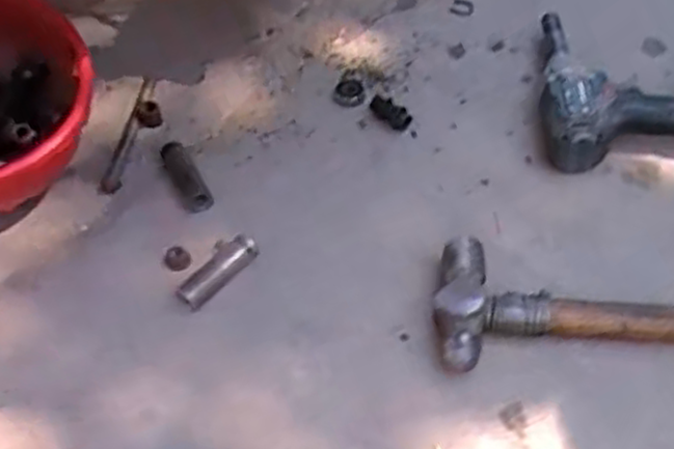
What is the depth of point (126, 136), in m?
0.77
